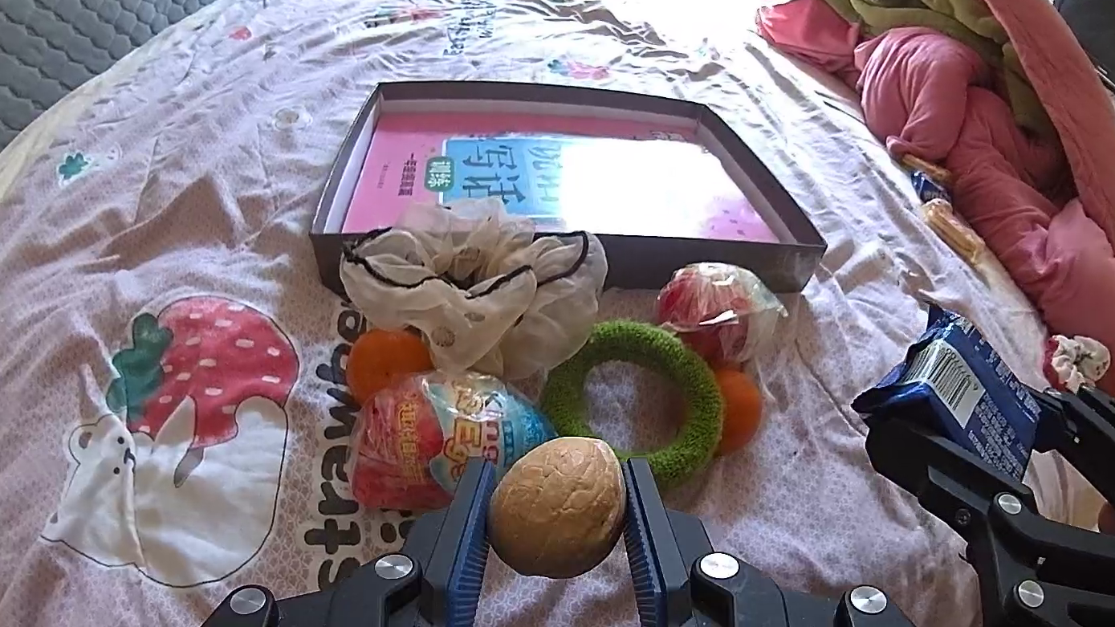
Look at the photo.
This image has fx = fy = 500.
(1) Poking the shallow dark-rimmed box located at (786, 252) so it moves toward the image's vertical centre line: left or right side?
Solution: right
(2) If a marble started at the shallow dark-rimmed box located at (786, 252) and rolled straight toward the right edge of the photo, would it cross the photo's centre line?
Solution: no
